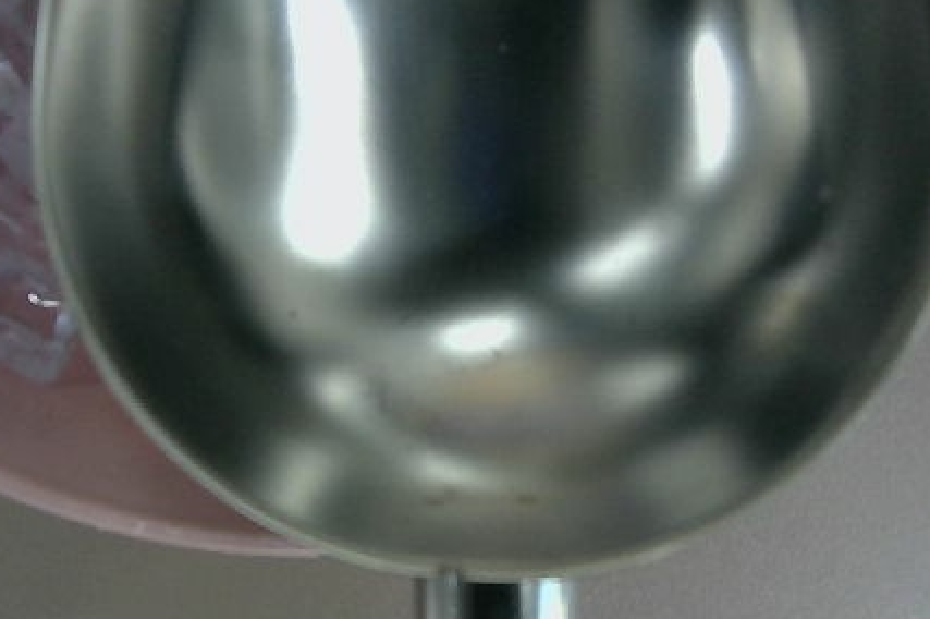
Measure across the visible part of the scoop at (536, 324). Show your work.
Real size ~ 9.9 cm
Edge pixels: (81, 324), (911, 324)
Size in the image = 911 - 81 = 830 px
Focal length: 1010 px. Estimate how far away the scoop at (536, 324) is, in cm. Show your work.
Depth = focal length * real size / size in the image = 1010 * 9.9 / 830 = 12.0 cm
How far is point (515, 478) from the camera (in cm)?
11.5
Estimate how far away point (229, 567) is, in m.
0.263
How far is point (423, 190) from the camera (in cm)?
11.6
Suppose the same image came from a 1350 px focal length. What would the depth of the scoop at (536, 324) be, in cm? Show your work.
Depth = focal length * real size / size in the image = 1350 * 9.9 / 830 = 16.1 cm
